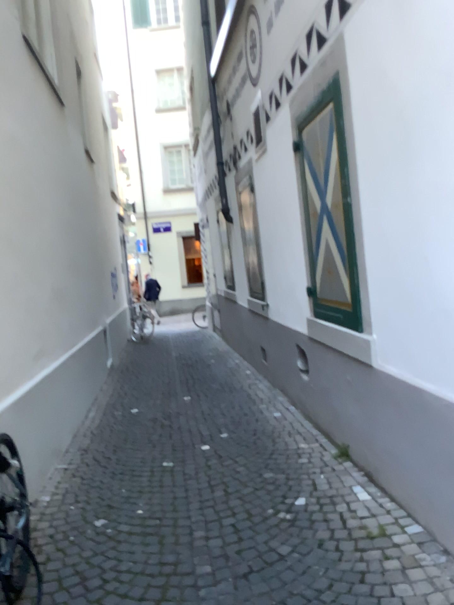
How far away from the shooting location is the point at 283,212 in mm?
4457

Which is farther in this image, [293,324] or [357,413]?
[293,324]

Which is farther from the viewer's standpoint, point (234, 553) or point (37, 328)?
point (37, 328)

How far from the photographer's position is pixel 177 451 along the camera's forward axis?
3.91 meters

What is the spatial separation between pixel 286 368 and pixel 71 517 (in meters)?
2.57

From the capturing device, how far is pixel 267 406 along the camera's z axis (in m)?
4.86

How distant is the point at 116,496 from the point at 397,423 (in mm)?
1795

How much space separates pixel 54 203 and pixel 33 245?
101cm

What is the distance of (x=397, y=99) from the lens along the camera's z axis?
2.19 m

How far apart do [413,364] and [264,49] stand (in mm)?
3265

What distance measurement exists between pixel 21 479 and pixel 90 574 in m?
0.76

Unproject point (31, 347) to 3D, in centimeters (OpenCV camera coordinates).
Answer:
(-137, 36, 351)

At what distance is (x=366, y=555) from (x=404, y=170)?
1740mm

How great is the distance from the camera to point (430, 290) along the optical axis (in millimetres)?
2137

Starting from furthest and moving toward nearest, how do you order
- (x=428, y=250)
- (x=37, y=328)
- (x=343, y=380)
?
(x=37, y=328)
(x=343, y=380)
(x=428, y=250)

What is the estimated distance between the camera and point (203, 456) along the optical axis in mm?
3766

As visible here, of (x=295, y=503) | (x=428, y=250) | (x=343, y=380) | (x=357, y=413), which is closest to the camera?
(x=428, y=250)

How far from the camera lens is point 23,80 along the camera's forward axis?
398cm

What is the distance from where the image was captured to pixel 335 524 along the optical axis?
256 centimetres

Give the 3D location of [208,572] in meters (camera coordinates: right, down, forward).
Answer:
(-0.08, 1.27, 2.32)

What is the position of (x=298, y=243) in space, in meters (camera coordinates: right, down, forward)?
(0.58, -0.42, 4.05)

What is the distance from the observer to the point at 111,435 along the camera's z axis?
442 cm

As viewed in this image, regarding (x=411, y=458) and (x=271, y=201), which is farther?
(x=271, y=201)
